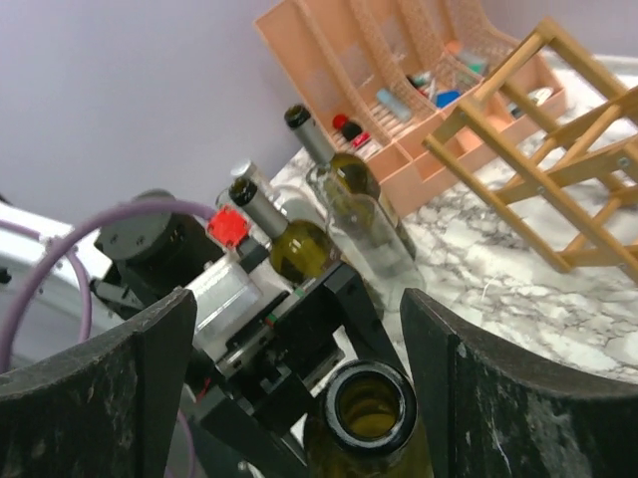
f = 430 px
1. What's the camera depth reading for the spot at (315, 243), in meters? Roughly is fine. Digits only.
0.48
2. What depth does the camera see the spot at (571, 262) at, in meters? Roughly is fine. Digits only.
0.49
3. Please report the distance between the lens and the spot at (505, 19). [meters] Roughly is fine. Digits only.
0.76
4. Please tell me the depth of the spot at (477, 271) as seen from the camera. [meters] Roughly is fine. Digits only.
0.57
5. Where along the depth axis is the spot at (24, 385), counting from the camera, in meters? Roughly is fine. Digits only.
0.07
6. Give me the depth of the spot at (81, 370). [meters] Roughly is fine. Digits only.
0.08
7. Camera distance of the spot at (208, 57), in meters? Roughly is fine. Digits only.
0.81
